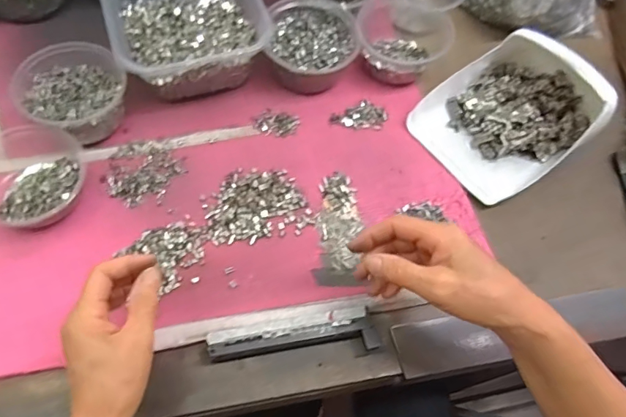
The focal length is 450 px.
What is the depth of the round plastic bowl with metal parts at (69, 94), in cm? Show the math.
Endpoints: (10, 89), (126, 89)
True span: about 12.6 cm
Apparent span = 126 - 10 = 116 px
Depth = focal length * true span / apparent span = 450 * 12.6 / 116 = 48.9 cm
